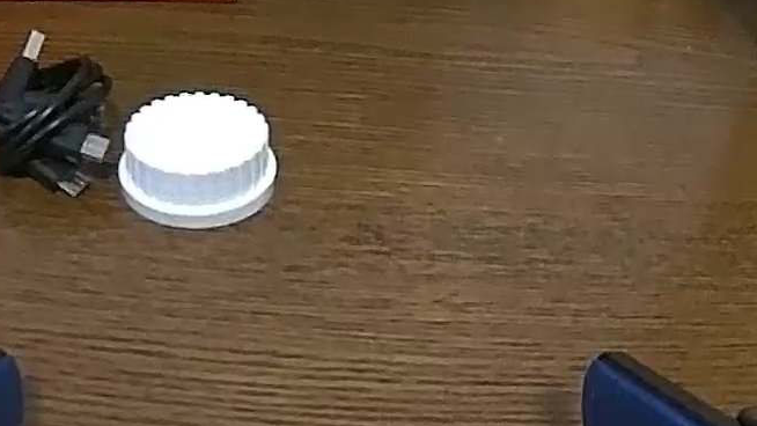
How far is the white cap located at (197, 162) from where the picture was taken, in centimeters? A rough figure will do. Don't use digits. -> Twenty-one centimetres
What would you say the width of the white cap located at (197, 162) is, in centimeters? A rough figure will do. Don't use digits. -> Four centimetres
